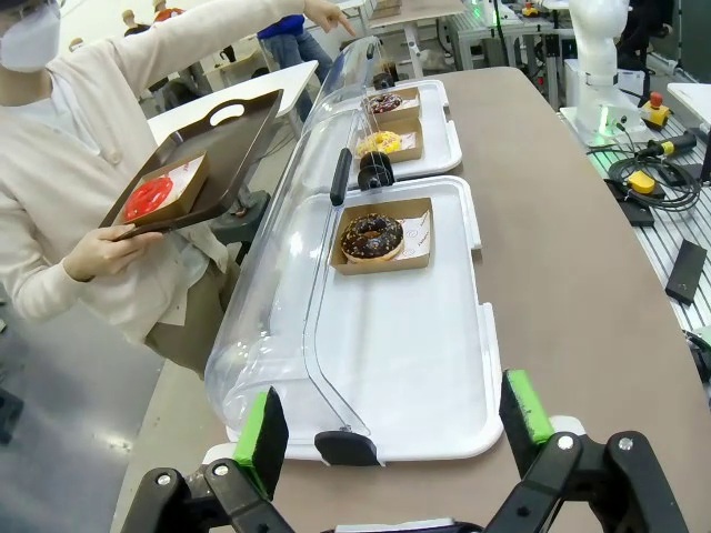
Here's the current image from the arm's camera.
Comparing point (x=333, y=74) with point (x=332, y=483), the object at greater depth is point (x=333, y=74).
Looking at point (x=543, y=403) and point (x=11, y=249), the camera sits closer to point (x=543, y=403).
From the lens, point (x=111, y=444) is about 1.508 metres away.
